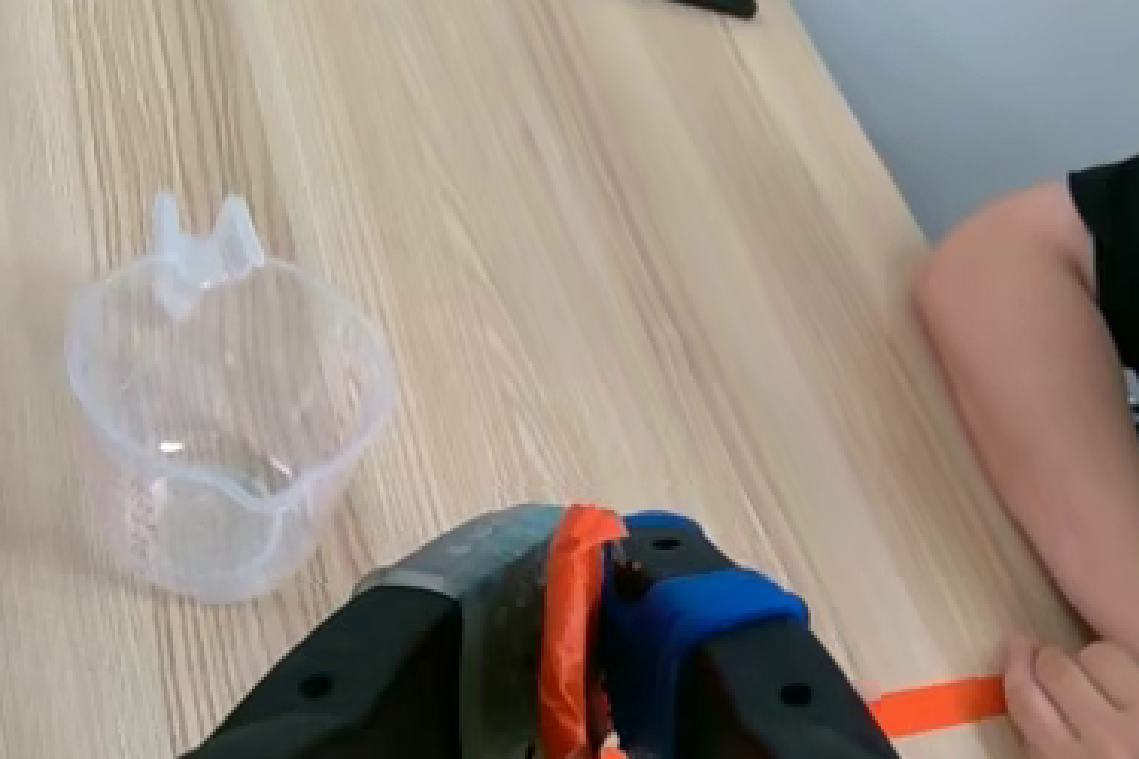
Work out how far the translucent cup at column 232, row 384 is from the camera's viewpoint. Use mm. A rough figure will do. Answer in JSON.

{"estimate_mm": 431}

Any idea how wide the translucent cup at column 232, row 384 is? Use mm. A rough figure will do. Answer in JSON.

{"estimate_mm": 94}

